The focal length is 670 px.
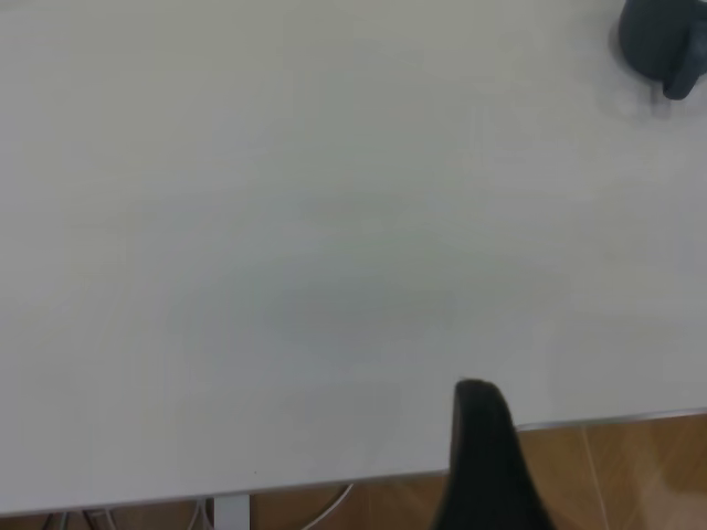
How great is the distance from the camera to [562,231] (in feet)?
1.725

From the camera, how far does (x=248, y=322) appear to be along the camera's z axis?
498 millimetres

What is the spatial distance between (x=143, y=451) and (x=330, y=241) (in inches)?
7.94

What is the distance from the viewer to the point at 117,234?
531 millimetres

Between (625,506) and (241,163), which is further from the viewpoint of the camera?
(625,506)

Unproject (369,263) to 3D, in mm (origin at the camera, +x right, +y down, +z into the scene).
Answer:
(6, -7, 517)

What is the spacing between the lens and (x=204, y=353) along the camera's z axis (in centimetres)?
48.9

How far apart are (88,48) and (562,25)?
42.5cm

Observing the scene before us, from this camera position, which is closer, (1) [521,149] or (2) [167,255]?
(2) [167,255]

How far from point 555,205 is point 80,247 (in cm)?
37.1

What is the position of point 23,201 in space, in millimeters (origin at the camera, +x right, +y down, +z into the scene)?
(-269, -57, 545)

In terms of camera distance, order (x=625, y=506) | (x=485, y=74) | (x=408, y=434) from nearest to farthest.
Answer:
(x=408, y=434) → (x=485, y=74) → (x=625, y=506)

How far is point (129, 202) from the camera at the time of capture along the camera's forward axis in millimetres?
543

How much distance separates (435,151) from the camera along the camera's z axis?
1.834ft

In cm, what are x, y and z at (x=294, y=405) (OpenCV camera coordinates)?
(-4.7, 9.3, 47.2)

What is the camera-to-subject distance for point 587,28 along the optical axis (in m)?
0.611

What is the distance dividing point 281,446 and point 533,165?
0.975ft

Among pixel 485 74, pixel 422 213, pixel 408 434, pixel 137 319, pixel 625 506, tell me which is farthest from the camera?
pixel 625 506

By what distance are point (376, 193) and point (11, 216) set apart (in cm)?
28.8

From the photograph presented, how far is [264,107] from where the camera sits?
58.0 centimetres

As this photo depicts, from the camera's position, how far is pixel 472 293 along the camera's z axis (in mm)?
506

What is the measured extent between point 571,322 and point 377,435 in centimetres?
16.4

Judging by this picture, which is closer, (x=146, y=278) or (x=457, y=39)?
(x=146, y=278)
